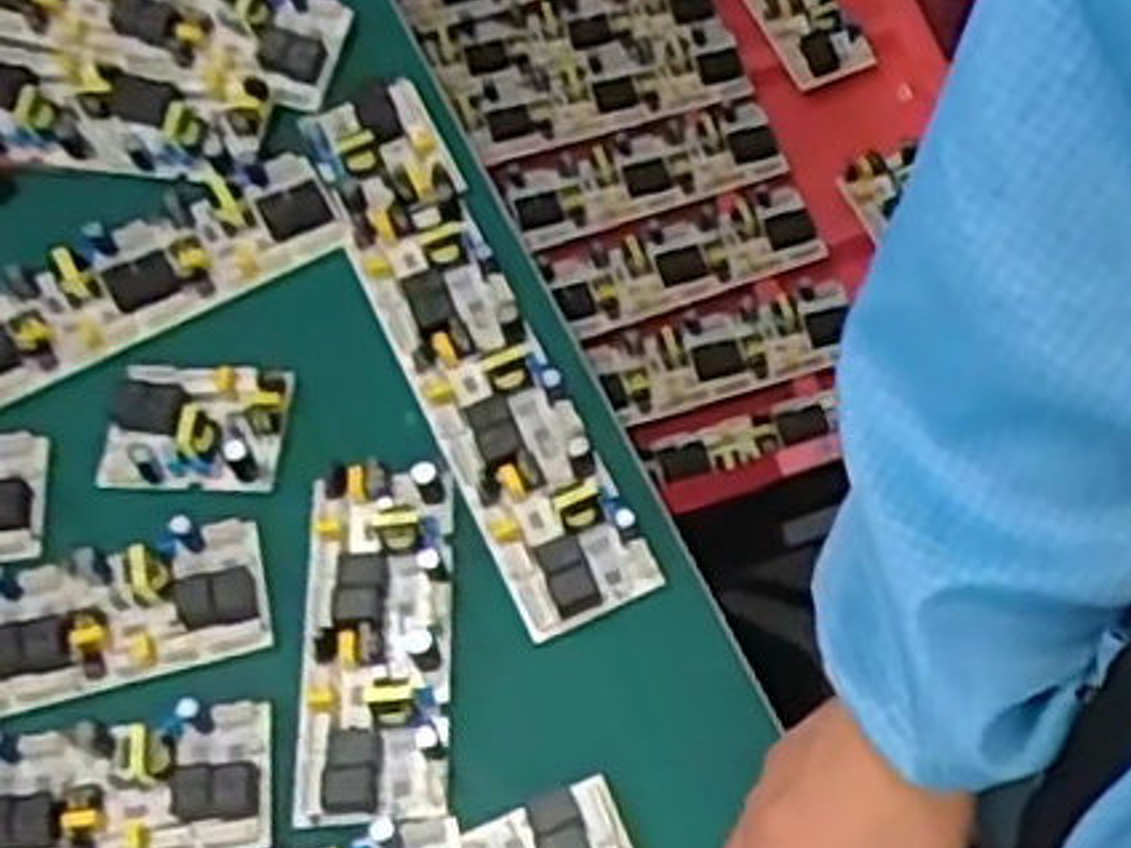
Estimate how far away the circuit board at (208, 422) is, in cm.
72.5
